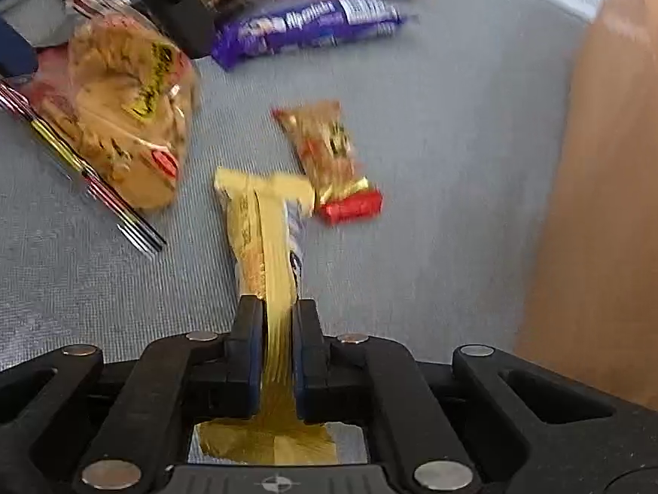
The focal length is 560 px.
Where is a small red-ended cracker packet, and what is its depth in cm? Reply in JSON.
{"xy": [315, 128], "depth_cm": 24.9}
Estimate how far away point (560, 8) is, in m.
0.389
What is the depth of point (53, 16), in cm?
29.1
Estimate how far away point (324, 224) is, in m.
0.229
